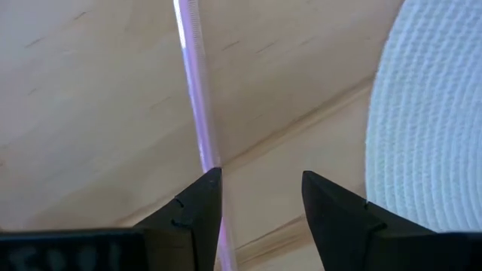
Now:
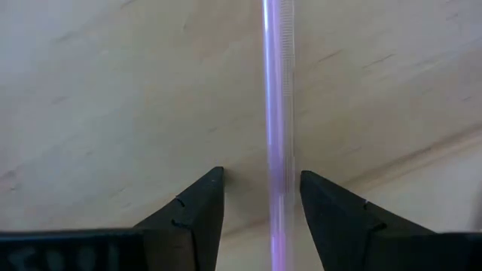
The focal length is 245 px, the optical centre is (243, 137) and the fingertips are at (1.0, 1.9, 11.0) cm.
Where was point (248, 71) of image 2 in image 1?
[172, 58]
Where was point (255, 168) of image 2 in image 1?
[187, 136]
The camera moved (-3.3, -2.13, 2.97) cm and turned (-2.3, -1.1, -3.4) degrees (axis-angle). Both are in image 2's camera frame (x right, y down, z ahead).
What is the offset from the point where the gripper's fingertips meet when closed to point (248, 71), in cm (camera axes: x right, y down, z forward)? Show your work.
Match in image 1: (172, 58)
Lens distortion: small
With the camera's turn undone = (172, 58) rotated by (2.3, 1.1, 3.4) degrees = (181, 43)
Parallax in x = 181 - 248 = -67 px
Pixels from centre = 181 - 243 = -62 px
Depth = (focal length * move right - pixels from centre * move ahead) / parallax = (245 * (-3.3) - (-62) * 2.97) / (-67) = (-808.5 - (-184.14)) / (-67) = -624.36 / (-67) = 9.3 cm
Right of the camera = (x - centre x) * depth / focal length = (248 - 243) * 9.3 / 245 = 0.2 cm
Down from the camera = (y - centre y) * depth / focal length = (71 - 137) * 9.3 / 245 = -2.5 cm
From the fingertips = (right, down, depth) - fingertips = (0.2, -2.5, 9.3) - (1.0, 1.9, 11.0) = (-0.8, -4.4, -1.7) cm
Would closing now pinch that exact spot? no
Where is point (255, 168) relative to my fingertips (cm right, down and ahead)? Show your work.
Match in image 1: (187, 136)
Lens distortion: small
With the camera's turn undone = (187, 136) rotated by (2.3, 1.1, 3.4) degrees = (192, 123)
Parallax in x = 192 - 255 = -63 px
Pixels from centre = 192 - 243 = -51 px
Depth = (focal length * move right - pixels from centre * move ahead) / parallax = (245 * (-3.3) - (-51) * 2.97) / (-63) = (-808.5 - (-151.47)) / (-63) = -657.03 / (-63) = 10.4 cm
Right of the camera = (x - centre x) * depth / focal length = (255 - 243) * 10.4 / 245 = 0.5 cm
Down from the camera = (y - centre y) * depth / focal length = (168 - 137) * 10.4 / 245 = 1.3 cm
From the fingertips = (right, down, depth) - fingertips = (0.5, 1.3, 10.4) - (1.0, 1.9, 11.0) = (-0.5, -0.6, -0.6) cm
Would closing now pinch that exact spot? yes
